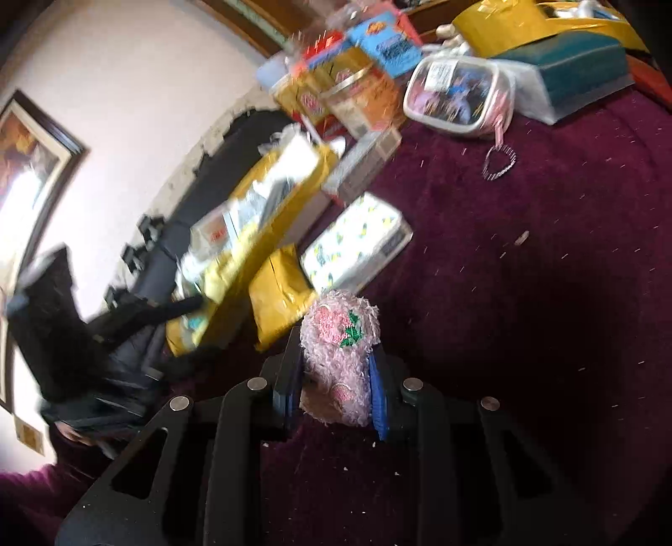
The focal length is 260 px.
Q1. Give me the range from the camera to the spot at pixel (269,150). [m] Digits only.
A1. 0.888

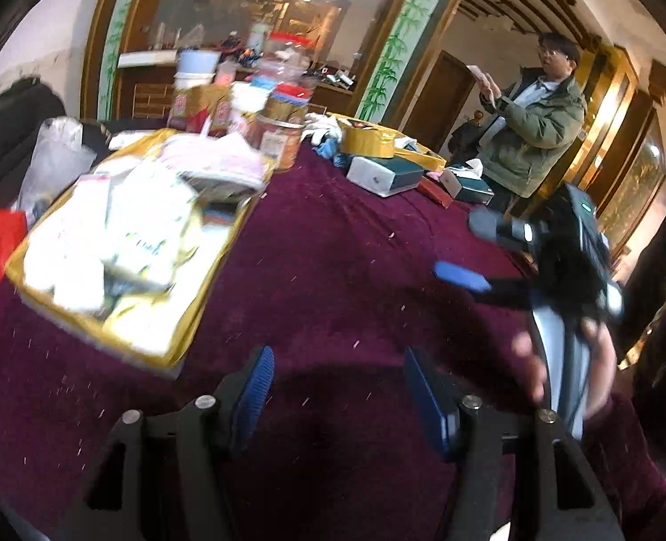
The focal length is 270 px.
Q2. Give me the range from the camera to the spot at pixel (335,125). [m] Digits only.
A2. 0.577

